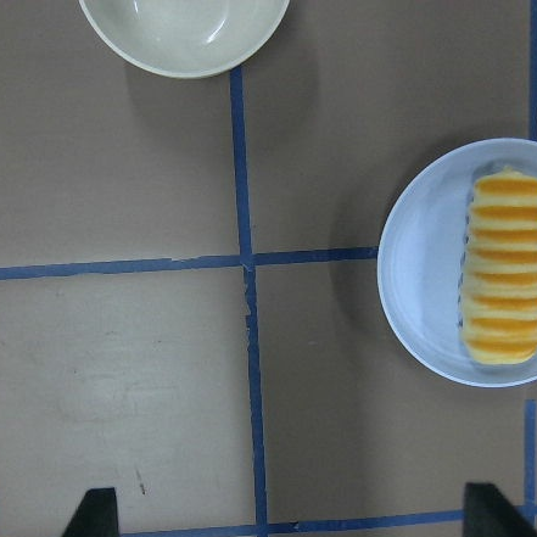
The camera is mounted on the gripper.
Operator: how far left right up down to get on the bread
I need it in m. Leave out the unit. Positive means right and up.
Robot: [0.195, 0.031]
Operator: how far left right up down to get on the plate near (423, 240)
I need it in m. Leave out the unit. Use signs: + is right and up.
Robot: [0.138, 0.069]
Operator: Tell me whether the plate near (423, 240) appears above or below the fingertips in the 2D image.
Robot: above
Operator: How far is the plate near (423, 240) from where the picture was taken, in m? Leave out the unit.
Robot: 0.472
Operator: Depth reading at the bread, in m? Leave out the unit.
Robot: 0.450
